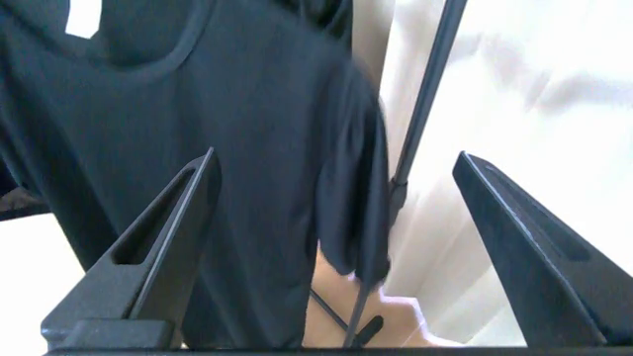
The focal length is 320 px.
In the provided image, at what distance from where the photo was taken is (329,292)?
3.900ft

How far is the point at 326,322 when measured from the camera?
1.11 meters

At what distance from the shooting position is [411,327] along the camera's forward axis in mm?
1110

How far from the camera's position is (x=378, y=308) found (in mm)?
1150

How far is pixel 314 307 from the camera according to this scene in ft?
3.77

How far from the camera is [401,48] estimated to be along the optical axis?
652 millimetres

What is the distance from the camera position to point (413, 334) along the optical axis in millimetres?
1092
